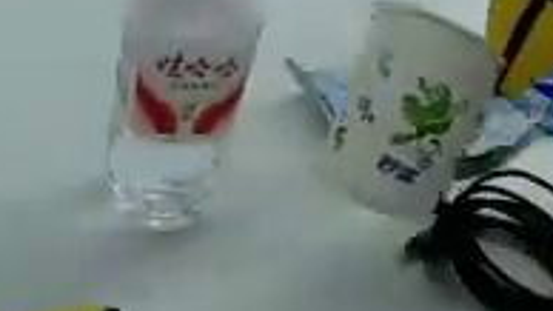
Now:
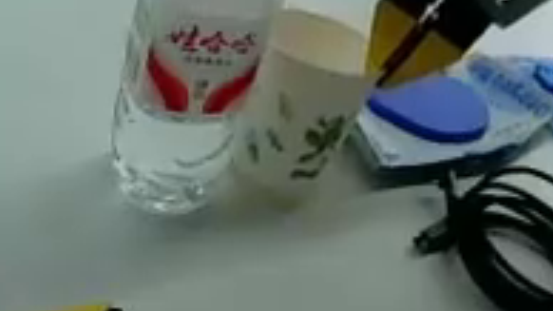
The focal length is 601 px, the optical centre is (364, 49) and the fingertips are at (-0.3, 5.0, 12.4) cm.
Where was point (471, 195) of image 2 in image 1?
[462, 199]
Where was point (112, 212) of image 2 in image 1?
[109, 229]
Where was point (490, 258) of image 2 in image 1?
[480, 262]
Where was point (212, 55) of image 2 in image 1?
[197, 80]
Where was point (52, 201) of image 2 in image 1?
[49, 220]
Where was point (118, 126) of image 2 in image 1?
[112, 148]
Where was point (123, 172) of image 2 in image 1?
[119, 191]
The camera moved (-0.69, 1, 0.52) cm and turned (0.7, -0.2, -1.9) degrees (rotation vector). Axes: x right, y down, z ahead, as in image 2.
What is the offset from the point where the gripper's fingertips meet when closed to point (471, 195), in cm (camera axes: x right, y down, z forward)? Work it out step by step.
Match in image 1: (462, 199)
Lens distortion: small
Without the rotation = (462, 199) rotated by (-0.7, 0.2, 1.9) degrees = (459, 210)
Shift in y = 210 − 195 = 15 px
Pixels from centre = 210 − 49 = 161 px
Depth = (focal length × move down − pixels from centre × move ahead) ÷ shift = (601 × 1 − 161 × 0.52) ÷ 15 = (601 − 83.72) ÷ 15 = 517.28 ÷ 15 = 34.5 cm
Right of the camera ≈ 6.4 cm
Down from the camera ≈ 8.7 cm
From the fingertips = (right, down, depth) − fingertips = (6.4, 8.7, 34.5) − (-0.3, 5.0, 12.4) = (6.7, 3.7, 22.1) cm
Between the fingers? no
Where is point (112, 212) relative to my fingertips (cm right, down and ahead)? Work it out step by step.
Match in image 1: (109, 229)
Lens distortion: too large to triangulate
Depth by eye ≈ 25.5 cm
Right of the camera ≈ -11.7 cm
Down from the camera ≈ 7.6 cm
From the fingertips = (right, down, depth) − fingertips = (-11.7, 7.6, 25.5) − (-0.3, 5.0, 12.4) = (-11.4, 2.6, 13.1) cm
Between the fingers? no
